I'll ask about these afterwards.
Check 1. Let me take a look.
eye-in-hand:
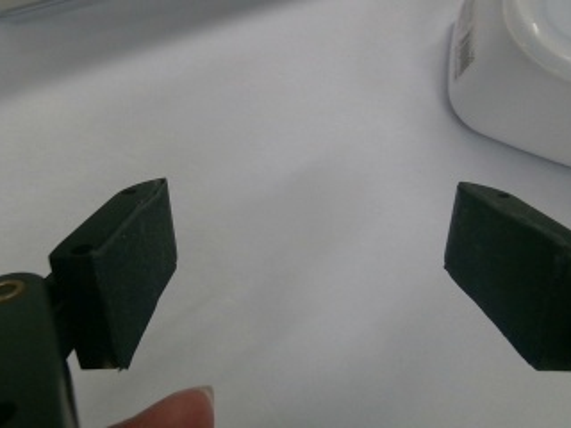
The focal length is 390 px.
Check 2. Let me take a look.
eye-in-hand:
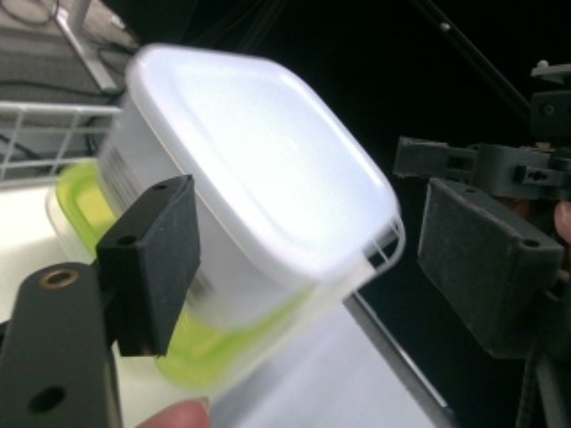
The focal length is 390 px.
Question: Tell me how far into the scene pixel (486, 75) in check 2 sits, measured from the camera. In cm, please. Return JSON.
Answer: {"value_cm": 117}

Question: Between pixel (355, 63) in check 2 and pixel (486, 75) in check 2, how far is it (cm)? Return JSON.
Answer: {"value_cm": 41}

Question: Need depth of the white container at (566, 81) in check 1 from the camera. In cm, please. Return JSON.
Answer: {"value_cm": 16}

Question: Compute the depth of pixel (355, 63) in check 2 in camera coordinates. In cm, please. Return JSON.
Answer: {"value_cm": 133}

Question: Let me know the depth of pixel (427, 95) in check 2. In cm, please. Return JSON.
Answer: {"value_cm": 126}

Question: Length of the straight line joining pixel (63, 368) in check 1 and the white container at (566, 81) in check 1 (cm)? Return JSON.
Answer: {"value_cm": 20}

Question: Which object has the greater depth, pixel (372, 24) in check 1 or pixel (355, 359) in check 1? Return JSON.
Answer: {"value": "pixel (372, 24) in check 1"}

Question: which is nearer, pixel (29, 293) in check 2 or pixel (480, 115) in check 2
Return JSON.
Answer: {"value": "pixel (29, 293) in check 2"}

